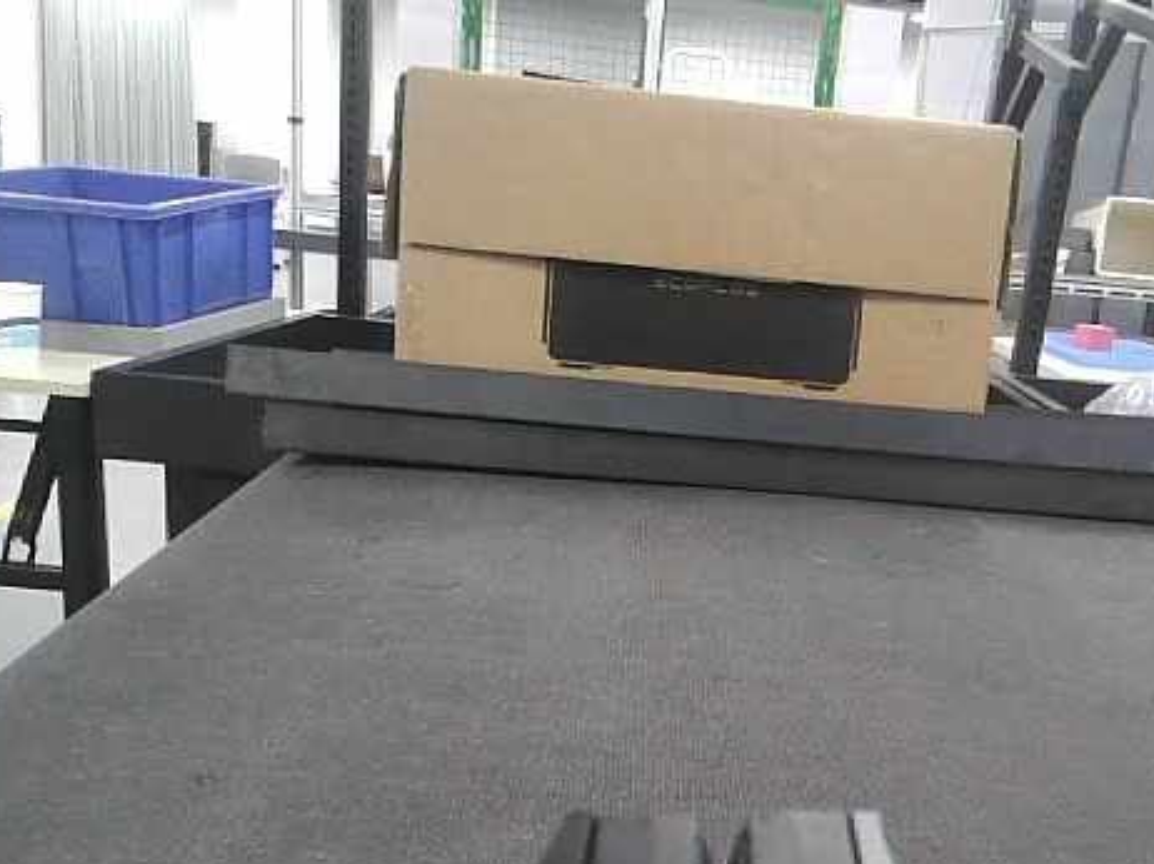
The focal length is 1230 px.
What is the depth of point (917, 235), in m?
0.92
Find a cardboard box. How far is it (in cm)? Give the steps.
Pixel: (690, 238)
Edges: (391, 211), (1003, 272)
Size in the image = sqrt((1003 - 391)**2 + (272 - 211)**2) = 615 px
Real size ~ 45.9 cm
Distance = focal length * real size / size in the image = 1230 * 45.9 / 615 = 91.8 cm
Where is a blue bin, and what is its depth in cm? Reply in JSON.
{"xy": [96, 243], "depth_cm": 140.9}
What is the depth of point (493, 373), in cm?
90.7
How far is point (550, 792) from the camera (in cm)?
47.0
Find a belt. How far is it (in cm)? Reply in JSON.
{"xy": [977, 675], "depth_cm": 62.3}
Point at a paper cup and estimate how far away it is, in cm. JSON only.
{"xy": [8, 313], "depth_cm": 133.5}
